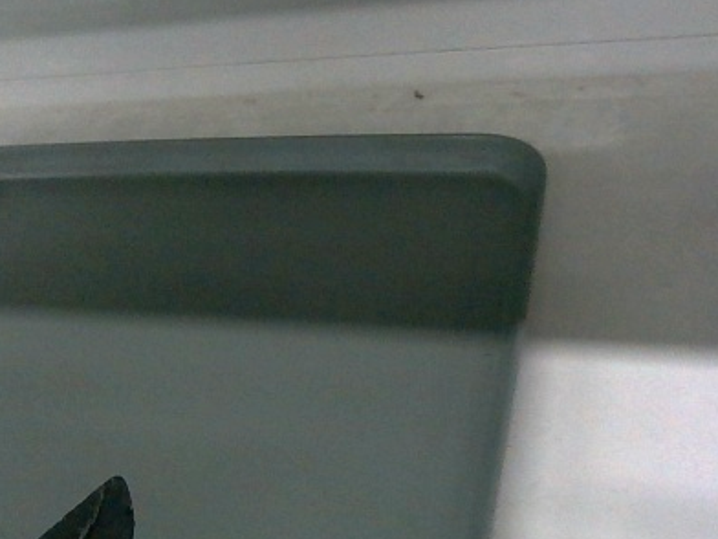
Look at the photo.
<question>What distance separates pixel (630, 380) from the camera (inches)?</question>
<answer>It's about 10 in away.</answer>
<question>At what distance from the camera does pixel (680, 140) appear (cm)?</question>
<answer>Close to 35 cm.</answer>
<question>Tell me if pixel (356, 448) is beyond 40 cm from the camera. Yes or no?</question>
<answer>no</answer>
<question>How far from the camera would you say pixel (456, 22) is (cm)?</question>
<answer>Pixel (456, 22) sits about 41 cm away.</answer>
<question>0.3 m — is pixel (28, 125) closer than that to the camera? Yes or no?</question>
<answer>no</answer>
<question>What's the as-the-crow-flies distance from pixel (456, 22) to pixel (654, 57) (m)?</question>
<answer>approx 0.11 m</answer>
